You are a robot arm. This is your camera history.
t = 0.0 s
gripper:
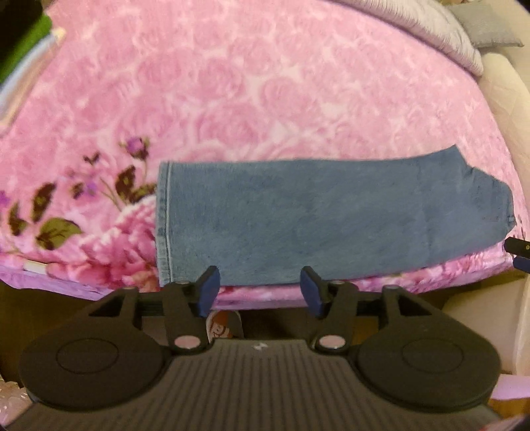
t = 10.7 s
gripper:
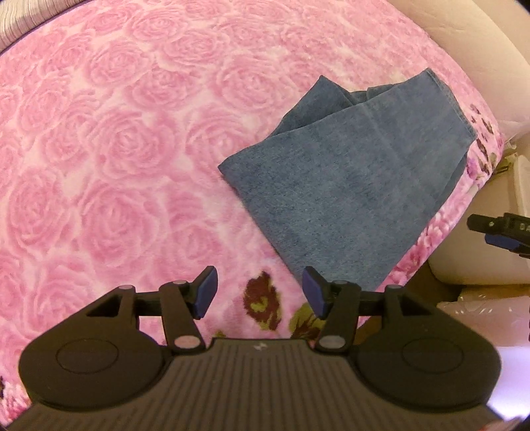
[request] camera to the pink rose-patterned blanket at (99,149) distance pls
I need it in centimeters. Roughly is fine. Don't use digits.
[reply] twenty-seven centimetres
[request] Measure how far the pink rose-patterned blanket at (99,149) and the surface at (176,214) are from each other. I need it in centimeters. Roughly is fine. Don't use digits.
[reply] fifteen centimetres
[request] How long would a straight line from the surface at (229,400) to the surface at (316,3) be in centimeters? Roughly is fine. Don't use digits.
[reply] seventy-four centimetres
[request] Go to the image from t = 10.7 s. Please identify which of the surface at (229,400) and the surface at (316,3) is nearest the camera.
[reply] the surface at (229,400)
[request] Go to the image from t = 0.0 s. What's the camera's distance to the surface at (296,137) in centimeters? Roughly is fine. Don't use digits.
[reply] forty-one centimetres
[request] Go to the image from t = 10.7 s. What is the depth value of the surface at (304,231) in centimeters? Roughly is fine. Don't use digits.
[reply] twenty-six centimetres
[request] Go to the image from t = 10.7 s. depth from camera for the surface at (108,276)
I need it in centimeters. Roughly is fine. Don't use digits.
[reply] twenty-three centimetres
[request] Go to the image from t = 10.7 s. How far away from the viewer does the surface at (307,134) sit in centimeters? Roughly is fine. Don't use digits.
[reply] twenty-seven centimetres
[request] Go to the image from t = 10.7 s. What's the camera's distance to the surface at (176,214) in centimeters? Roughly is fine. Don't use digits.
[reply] twenty-six centimetres
